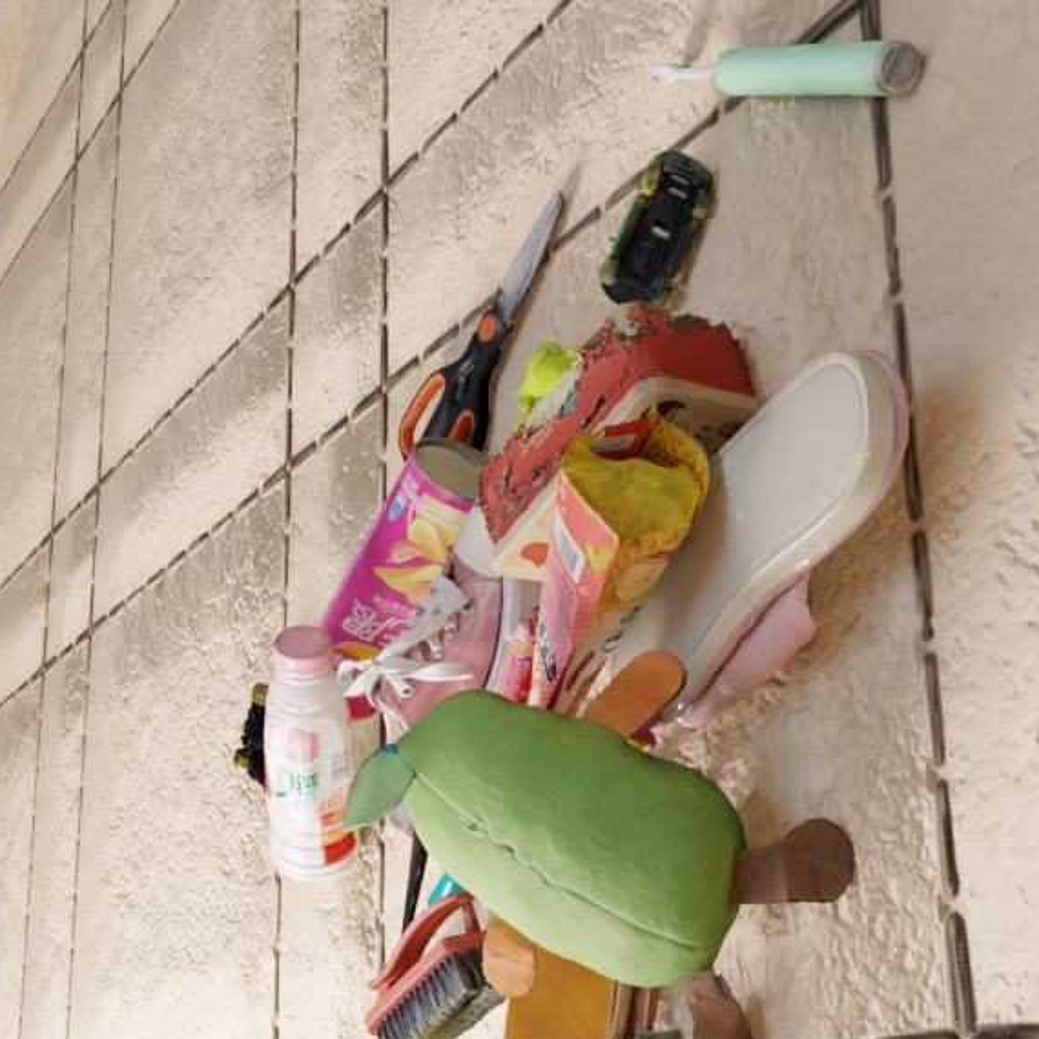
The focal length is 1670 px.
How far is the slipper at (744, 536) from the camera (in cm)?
82.9
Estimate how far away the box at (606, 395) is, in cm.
93.4
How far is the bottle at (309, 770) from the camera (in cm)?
116.9
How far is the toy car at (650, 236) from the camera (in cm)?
96.2
